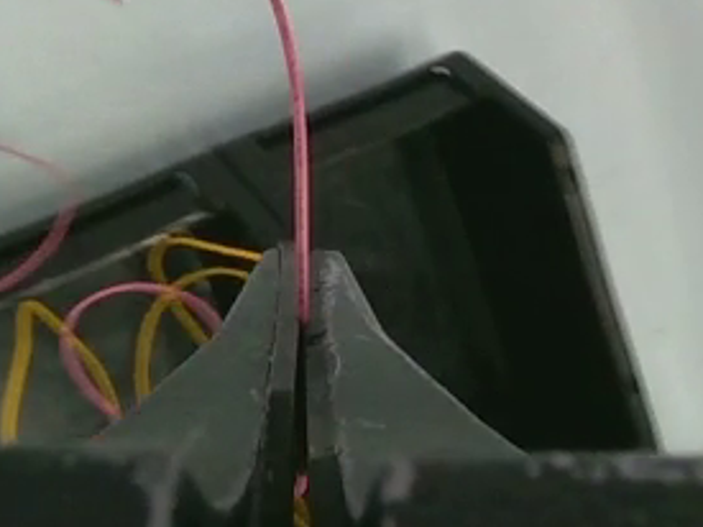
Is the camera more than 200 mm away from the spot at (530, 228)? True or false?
true
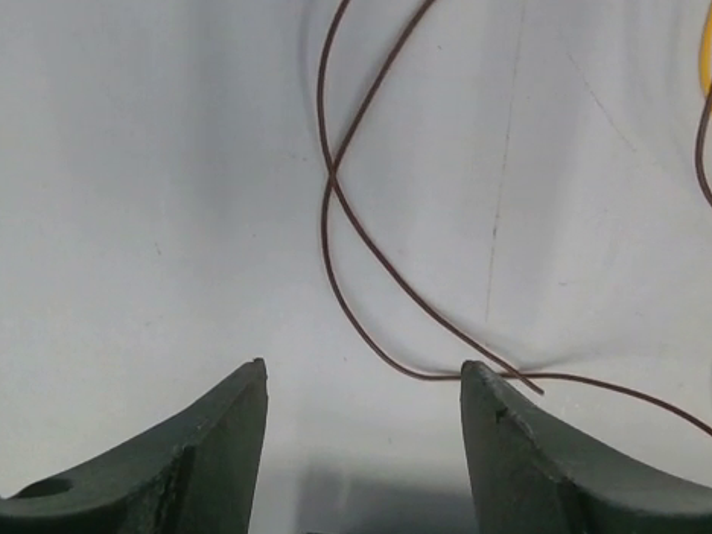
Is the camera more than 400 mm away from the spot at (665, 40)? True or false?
false
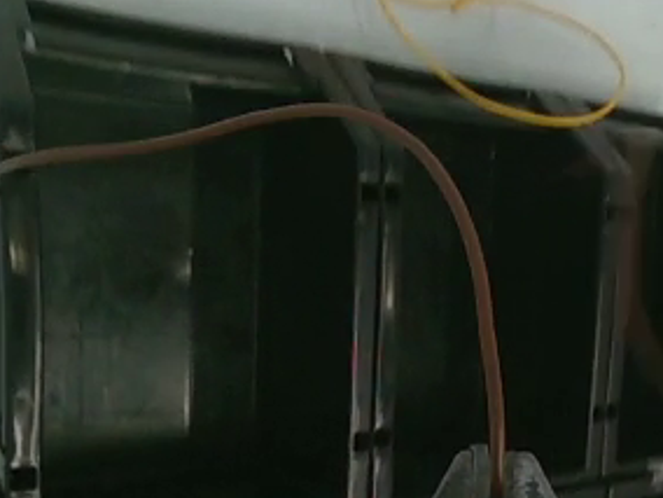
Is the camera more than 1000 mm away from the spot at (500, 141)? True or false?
false
